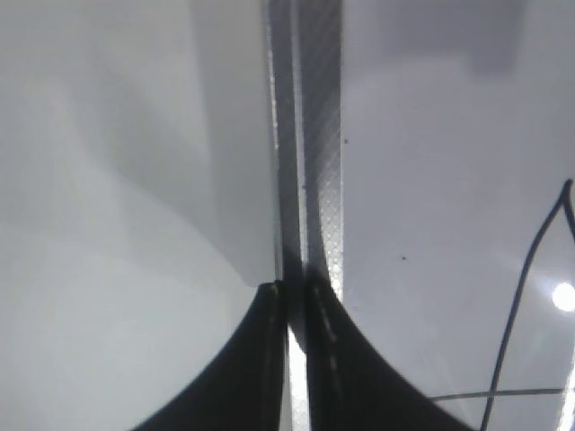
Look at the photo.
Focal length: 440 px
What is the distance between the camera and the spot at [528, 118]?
About 13.0 cm from the camera.

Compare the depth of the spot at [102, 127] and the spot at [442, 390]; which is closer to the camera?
The spot at [102, 127], it seems.

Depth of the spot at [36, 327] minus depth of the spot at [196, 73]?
by 2.3 cm

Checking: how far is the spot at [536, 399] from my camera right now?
The camera is 17.8 cm from the spot at [536, 399].

